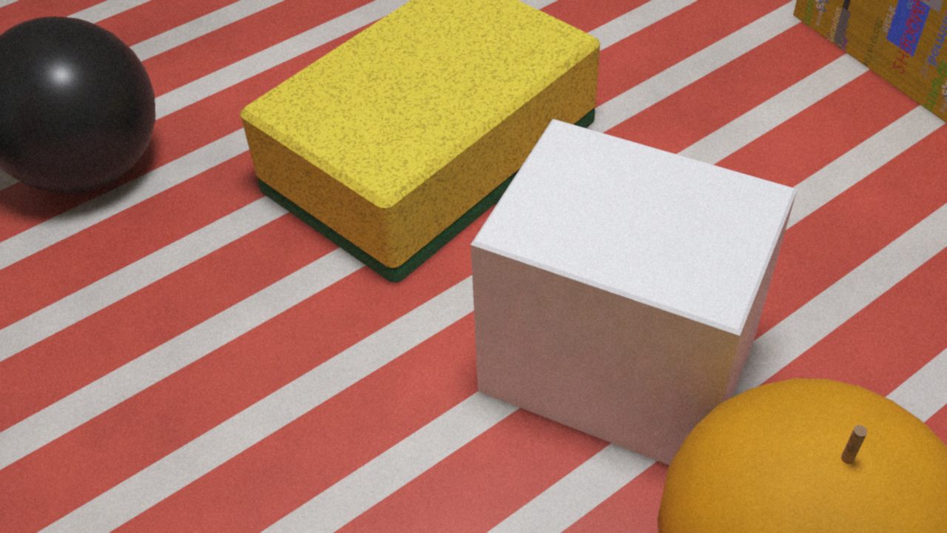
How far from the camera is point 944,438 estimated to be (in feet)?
0.90

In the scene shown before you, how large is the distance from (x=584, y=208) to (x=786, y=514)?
86 mm

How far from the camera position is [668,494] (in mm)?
221

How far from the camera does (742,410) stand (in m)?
0.22

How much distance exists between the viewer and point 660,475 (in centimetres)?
26.8

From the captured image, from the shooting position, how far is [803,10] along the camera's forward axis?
393 mm

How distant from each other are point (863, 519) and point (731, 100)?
0.21 metres

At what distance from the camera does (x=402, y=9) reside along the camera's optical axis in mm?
349

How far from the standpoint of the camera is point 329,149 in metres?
0.30

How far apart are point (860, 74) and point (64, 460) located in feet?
0.98

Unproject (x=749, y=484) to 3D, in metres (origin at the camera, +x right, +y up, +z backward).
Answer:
(0.055, -0.043, -0.202)

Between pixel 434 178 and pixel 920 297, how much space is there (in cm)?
15.0

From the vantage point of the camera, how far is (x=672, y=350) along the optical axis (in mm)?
235

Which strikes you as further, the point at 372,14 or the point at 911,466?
the point at 372,14

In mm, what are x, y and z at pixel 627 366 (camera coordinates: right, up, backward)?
(37, -24, -247)

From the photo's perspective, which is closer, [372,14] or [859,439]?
[859,439]

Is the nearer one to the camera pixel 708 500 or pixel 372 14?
pixel 708 500
